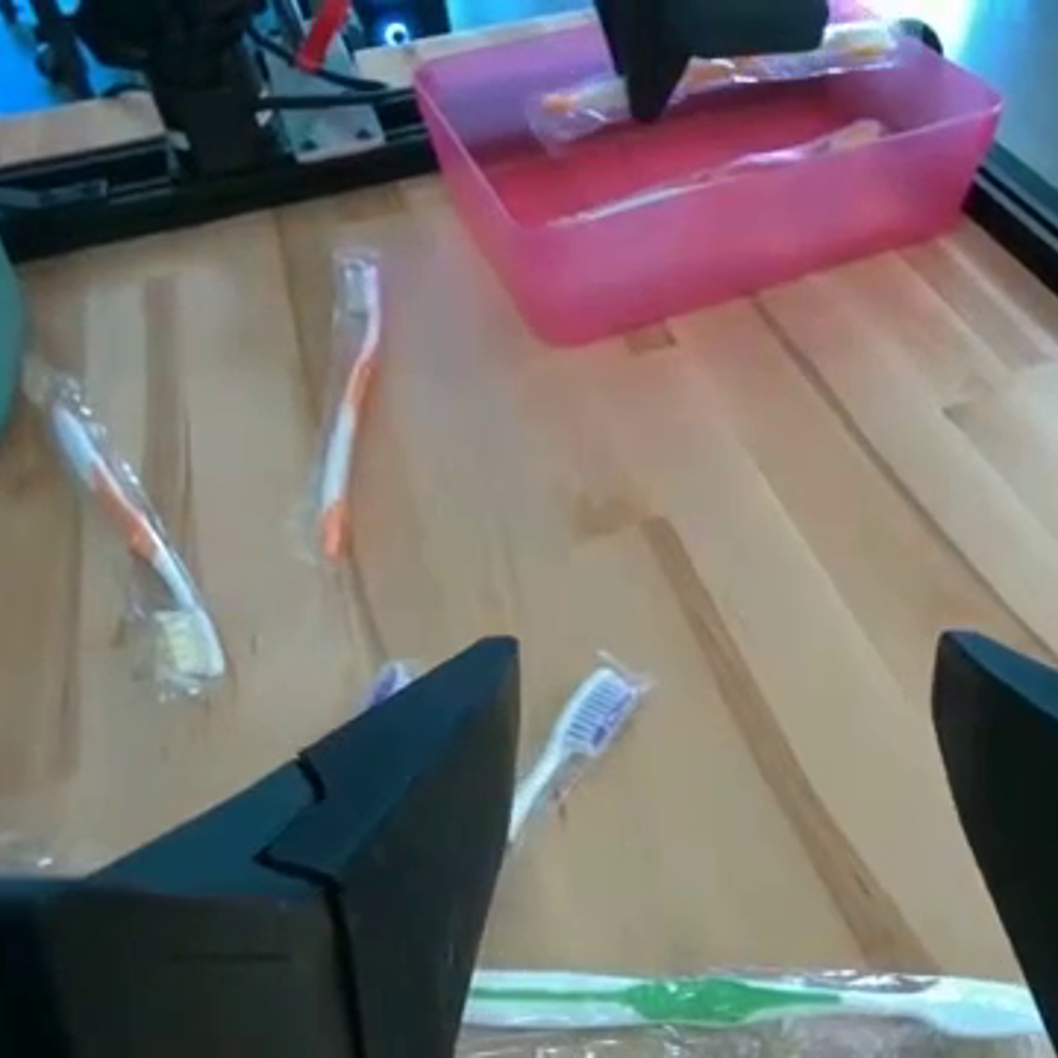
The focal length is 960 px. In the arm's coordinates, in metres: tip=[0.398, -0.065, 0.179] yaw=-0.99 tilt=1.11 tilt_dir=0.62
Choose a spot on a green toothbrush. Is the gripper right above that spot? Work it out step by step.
Green toothbrush: at (724, 1009)
Going straight down, the gripper lands: below the picture
Error right in the picture ~ -0.007 m
Error up in the picture ~ 0.019 m
Picture right, in the arm's axes = (cos(yaw), sin(yaw)) = (cos(-0.99), sin(-0.99)) = (0.549, -0.836)
Picture up, in the arm's axes = (-sin(yaw), cos(yaw)) = (0.836, 0.549)
Move = error right * picture right + error up * picture up = -0.007 * (0.549, -0.836) + 0.019 * (0.836, 0.549) = (0.012, 0.016) m
New position = tip + move = (0.398, -0.065) + (0.012, 0.016) = (0.410, -0.049) m
Length of the move = sqrt(0.012**2 + 0.016**2) = 0.02000 m
Lined up (within 0.02 m)? 0.02000 >= 0.02, so no
